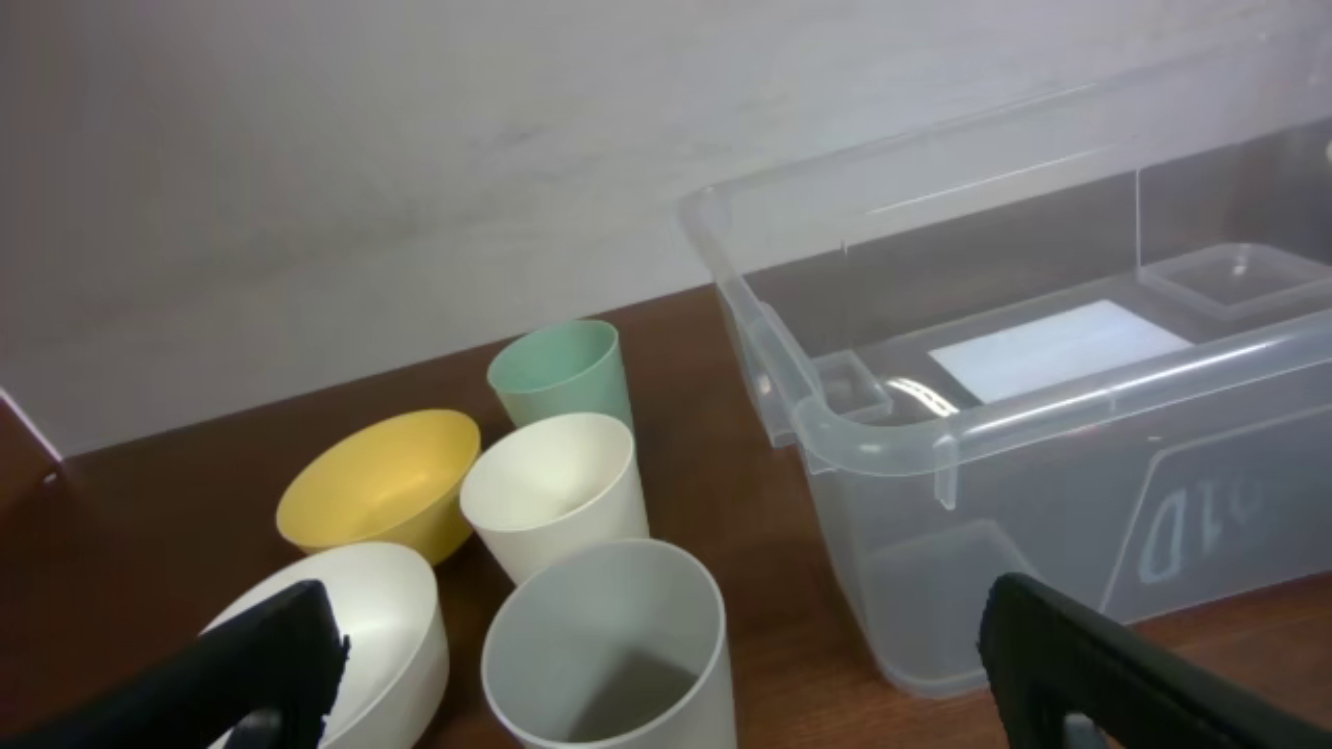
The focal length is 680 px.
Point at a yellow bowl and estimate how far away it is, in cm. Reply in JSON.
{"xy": [371, 492], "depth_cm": 42.9}
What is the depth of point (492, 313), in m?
0.613
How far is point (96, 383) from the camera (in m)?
0.608
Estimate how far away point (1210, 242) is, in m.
0.449
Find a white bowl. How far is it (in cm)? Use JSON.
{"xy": [377, 575], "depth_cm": 32.6}
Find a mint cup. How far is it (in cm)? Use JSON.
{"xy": [571, 356], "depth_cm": 40.0}
